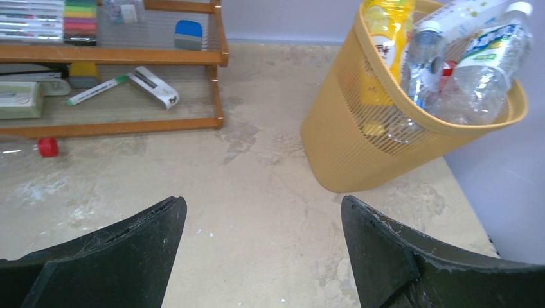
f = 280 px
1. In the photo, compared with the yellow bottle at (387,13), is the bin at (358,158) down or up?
Down
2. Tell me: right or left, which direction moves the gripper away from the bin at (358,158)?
Left
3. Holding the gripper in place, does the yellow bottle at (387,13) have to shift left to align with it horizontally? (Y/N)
Y
